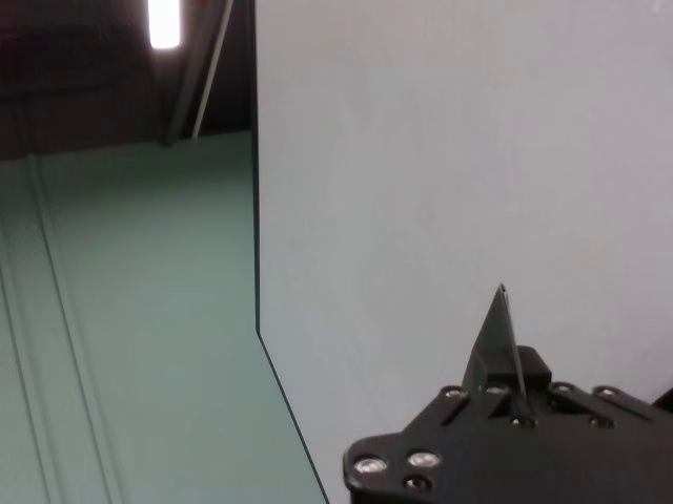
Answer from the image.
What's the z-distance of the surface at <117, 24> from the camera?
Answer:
Looks like 201.2 cm.
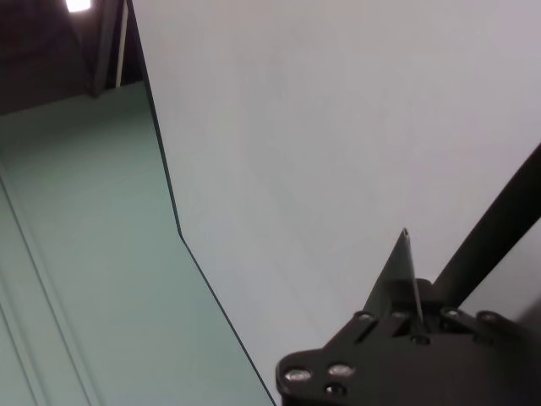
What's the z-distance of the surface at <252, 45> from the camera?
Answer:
Looks like 30.9 cm.
